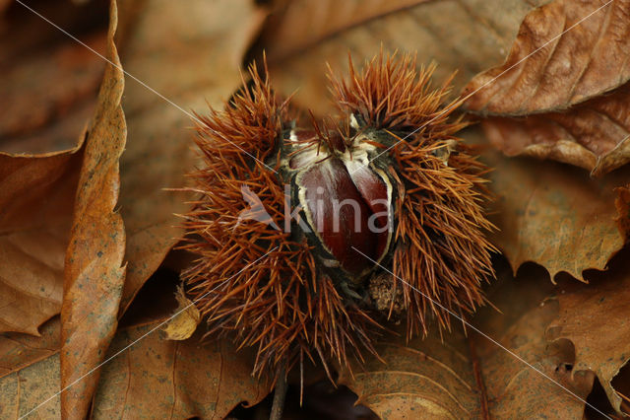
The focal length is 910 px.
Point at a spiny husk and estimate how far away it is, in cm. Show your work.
Location: (289, 269)
Edge pixels: (189, 287), (475, 160)
Size in the image = √((475 − 189)² + (287 − 160)²) = 313 px
Actual size ≈ 7.0 cm
Distance = focal length × actual size / size in the image = 910 × 7.0 / 313 = 20.4 cm
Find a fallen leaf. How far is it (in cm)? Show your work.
Location: (174, 378)
Edge pixels: (101, 378), (269, 382)
Size in the image = √((269 − 101)² + (382 − 378)²) = 168 px
Actual size ≈ 3.9 cm
Distance = focal length × actual size / size in the image = 910 × 3.9 / 168 = 21.1 cm
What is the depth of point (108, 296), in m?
0.208
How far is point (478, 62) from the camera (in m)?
0.238
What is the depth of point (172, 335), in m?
0.210
